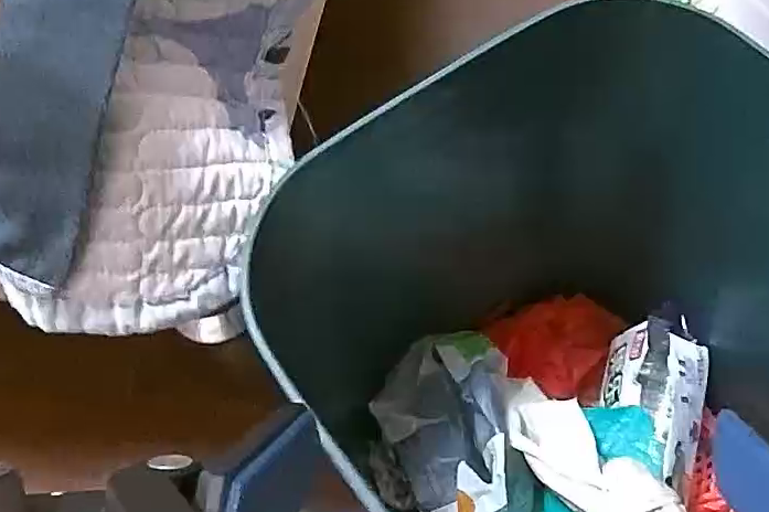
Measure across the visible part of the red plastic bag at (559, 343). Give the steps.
True span ≈ 5.8 cm
Edge pixels: (500, 319), (604, 362)
Span in the image = √((604 − 500)² + (362 − 319)²) = 113 px
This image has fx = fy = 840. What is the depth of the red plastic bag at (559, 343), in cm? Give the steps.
Distance from the camera = focal length × true span / span in the image = 840 × 5.8 / 113 = 43.1 cm
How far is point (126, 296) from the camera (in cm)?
26.1
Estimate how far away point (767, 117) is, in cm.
29.3
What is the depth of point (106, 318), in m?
0.262
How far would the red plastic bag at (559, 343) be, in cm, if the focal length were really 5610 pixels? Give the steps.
Distance from the camera = focal length × true span / span in the image = 5610 × 5.8 / 113 = 287.9 cm
